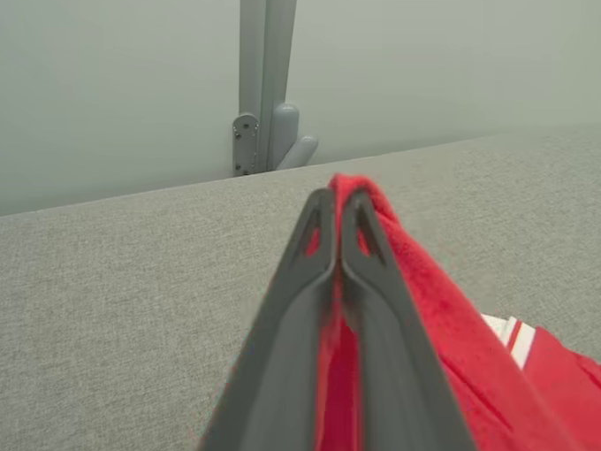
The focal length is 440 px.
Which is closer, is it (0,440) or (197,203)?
(0,440)

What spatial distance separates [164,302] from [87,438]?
0.068 metres

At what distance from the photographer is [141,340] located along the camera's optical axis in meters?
0.225

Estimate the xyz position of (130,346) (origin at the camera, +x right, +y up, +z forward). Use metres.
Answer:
(-0.083, -0.058, 0.223)

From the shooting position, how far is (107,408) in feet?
0.669

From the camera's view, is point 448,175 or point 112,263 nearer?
point 112,263

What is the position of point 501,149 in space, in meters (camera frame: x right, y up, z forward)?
(0.183, 0.069, 0.383)

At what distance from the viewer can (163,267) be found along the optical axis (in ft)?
0.833

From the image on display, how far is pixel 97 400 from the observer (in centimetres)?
20.6

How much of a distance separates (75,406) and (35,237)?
0.358 feet

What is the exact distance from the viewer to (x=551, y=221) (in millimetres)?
324

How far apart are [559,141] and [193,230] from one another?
35.4 centimetres

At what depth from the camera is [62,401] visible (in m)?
0.204

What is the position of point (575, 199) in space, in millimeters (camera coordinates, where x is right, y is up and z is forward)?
(226, 21, 345)

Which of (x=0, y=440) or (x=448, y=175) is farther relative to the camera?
(x=448, y=175)

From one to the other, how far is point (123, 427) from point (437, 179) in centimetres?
26.6

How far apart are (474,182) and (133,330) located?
0.886ft

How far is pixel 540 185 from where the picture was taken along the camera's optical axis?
1.160 ft

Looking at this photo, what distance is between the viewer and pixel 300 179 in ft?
1.038

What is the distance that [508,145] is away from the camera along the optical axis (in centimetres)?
39.1

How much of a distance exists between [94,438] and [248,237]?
12.6 centimetres
